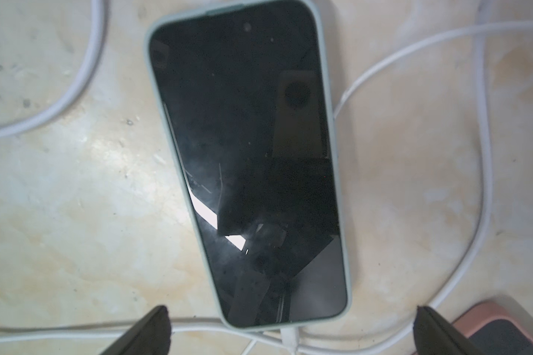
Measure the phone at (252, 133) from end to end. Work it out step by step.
Actual span ≈ 15.4 cm
Endpoints: (225, 2), (292, 324)
Span in the image = √((292 − 225)² + (324 − 2)²) = 329 px
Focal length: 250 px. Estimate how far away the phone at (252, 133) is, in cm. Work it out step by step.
Depth = focal length × actual span / span in the image = 250 × 15.4 / 329 = 11.7 cm
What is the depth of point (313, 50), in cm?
10.6
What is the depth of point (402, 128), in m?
0.123
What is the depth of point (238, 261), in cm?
13.3
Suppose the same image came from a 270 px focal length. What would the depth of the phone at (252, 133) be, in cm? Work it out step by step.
Depth = focal length × actual span / span in the image = 270 × 15.4 / 329 = 12.6 cm
